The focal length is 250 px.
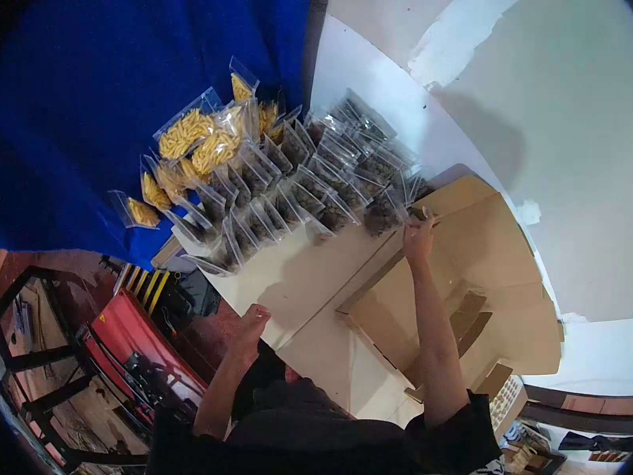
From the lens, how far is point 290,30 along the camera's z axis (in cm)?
44.5

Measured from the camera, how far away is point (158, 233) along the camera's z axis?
2.376ft

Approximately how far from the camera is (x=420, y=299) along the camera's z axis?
420 mm

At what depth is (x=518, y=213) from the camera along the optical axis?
1.409 feet

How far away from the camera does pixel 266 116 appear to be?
27.48 inches

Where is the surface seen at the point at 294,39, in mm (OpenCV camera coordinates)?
(-65, -500, 468)

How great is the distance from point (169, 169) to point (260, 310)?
47.2cm

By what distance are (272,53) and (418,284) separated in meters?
0.673

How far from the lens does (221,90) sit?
560 millimetres

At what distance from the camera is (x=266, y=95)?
65.8 cm

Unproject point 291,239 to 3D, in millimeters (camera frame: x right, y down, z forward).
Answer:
(-61, 5, 613)

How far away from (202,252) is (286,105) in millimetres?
504

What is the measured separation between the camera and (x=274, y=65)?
1.828 ft

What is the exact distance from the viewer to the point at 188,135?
55.3 cm

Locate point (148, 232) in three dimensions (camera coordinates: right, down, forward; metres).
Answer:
(-0.598, -0.012, 0.715)
